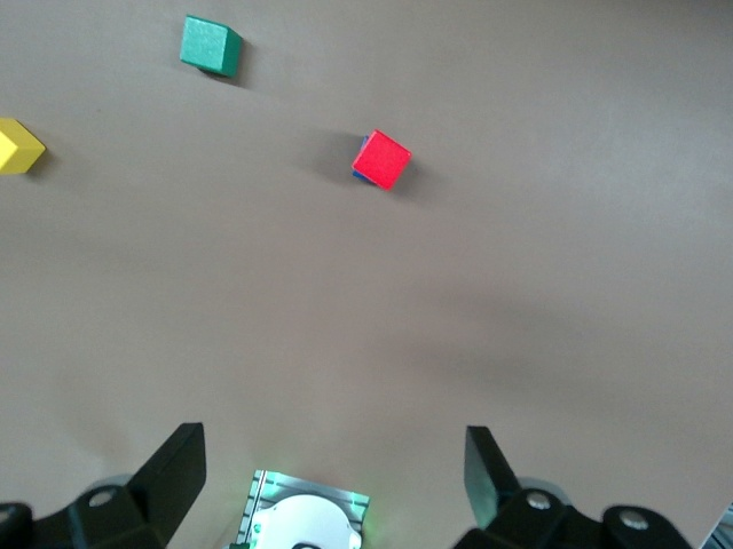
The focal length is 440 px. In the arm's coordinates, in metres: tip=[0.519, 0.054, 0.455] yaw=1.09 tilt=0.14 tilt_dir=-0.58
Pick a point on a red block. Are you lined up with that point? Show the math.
Red block: at (383, 159)
Where the gripper would land: (362, 234)
Gap right in the picture ≈ 0.026 m
Gap up in the picture ≈ 0.099 m
Picture right, in the arm's axes = (cos(yaw), sin(yaw)) = (cos(1.09), sin(1.09)) = (0.462, 0.887)
Picture up, in the arm's axes = (-sin(yaw), cos(yaw)) = (-0.887, 0.462)
Move = gap right × picture right + gap up × picture up = 0.026 × (0.462, 0.887) + 0.099 × (-0.887, 0.462) = (-0.076, 0.069) m
Target = tip + move = (0.519, 0.054) + (-0.076, 0.069) = (0.443, 0.123) m
Distance to move = √((-0.076)² + 0.069²) = 0.103 m
Lined up (within 0.02 m)? 0.103 ≥ 0.02, so no
